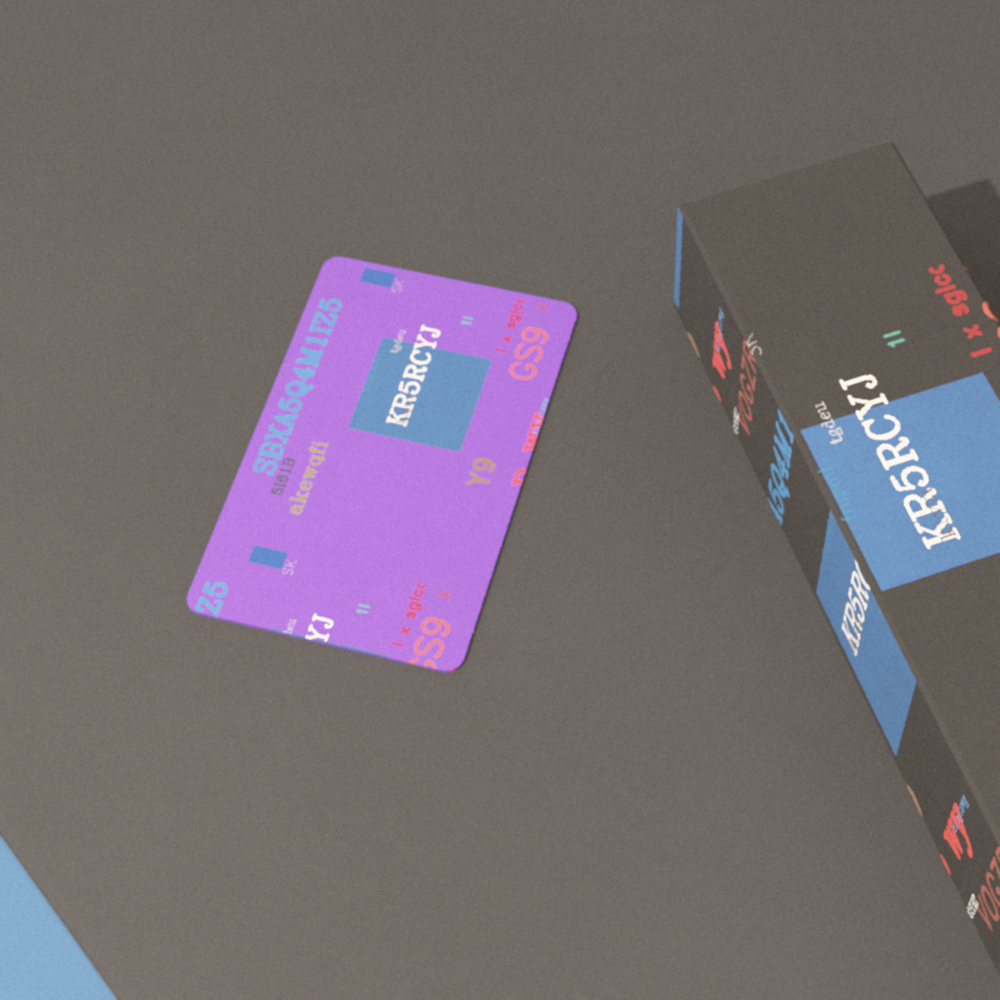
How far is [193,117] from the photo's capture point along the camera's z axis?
0.457 m

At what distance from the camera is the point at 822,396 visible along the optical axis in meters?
0.372

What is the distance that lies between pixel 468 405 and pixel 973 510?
10.5 cm

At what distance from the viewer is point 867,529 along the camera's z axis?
0.357 m

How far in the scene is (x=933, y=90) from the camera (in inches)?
17.76

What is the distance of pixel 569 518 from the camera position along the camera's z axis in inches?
15.73

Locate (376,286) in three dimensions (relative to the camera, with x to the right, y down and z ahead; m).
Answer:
(-0.025, -0.044, 0.429)

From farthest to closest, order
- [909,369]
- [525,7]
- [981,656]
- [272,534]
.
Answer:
[525,7], [272,534], [909,369], [981,656]

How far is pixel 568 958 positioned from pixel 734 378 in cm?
11.3

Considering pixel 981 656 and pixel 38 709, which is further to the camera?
pixel 38 709

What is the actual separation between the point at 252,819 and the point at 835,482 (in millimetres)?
118

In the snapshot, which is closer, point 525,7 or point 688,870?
point 688,870

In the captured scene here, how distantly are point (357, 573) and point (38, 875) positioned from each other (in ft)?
0.261

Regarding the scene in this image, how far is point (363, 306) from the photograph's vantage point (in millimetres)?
427

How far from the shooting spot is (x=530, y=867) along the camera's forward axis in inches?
14.30

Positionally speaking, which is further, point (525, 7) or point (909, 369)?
point (525, 7)

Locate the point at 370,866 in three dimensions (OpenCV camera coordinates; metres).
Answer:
(-0.022, 0.064, 0.365)

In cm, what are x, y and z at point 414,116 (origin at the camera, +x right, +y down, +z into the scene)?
(-1.8, -8.3, 45.4)

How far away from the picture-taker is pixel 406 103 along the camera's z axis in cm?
45.6

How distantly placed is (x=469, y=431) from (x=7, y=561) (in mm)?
92

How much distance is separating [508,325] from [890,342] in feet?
0.270

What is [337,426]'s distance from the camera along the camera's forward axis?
0.412 meters

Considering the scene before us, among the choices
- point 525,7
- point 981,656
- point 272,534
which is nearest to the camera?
point 981,656
